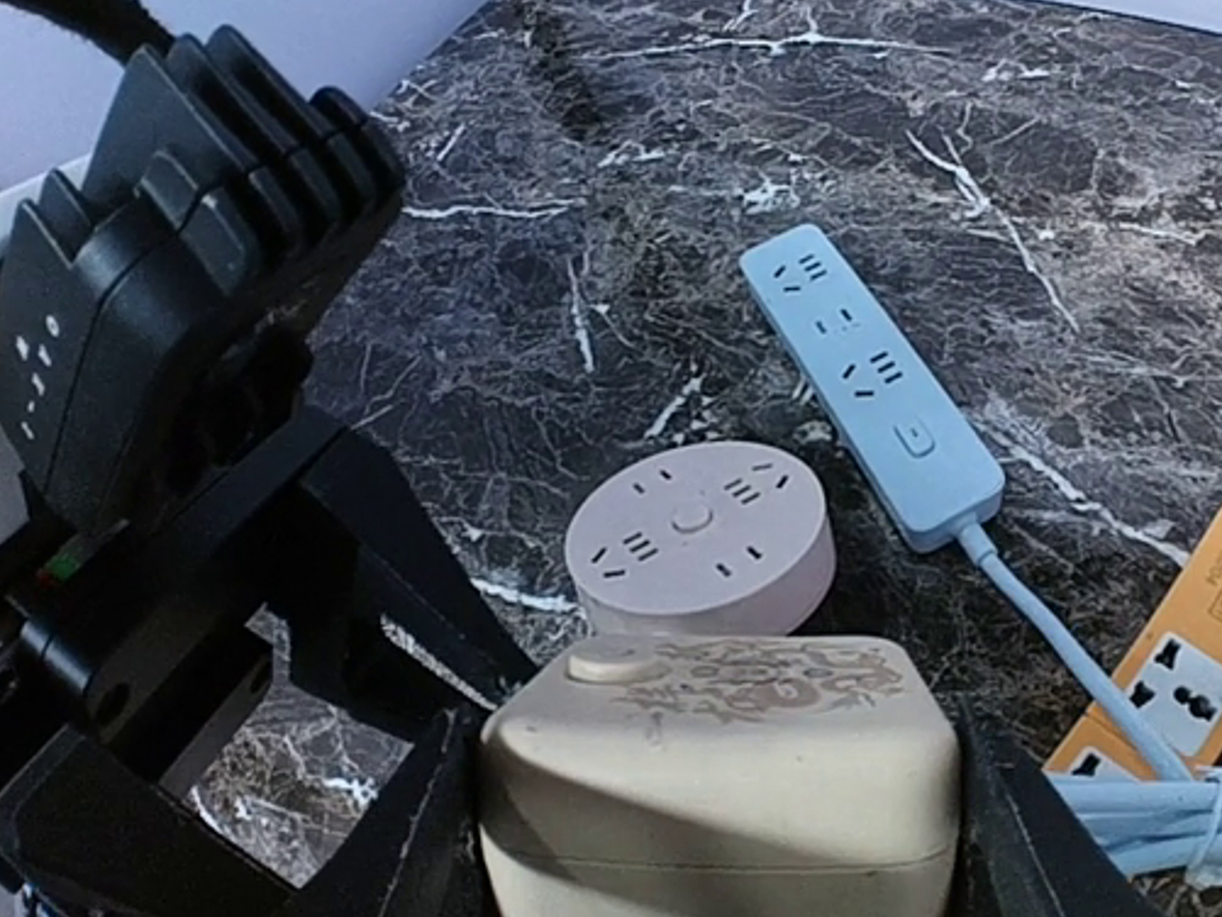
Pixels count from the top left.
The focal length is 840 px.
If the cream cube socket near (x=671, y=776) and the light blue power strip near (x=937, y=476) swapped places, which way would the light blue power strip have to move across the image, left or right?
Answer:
Left.
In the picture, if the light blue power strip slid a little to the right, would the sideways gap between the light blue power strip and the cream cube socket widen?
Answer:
Yes.
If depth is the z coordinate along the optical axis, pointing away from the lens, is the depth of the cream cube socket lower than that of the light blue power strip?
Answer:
Yes.
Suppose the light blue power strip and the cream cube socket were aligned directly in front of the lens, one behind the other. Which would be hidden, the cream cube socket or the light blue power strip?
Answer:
The light blue power strip.
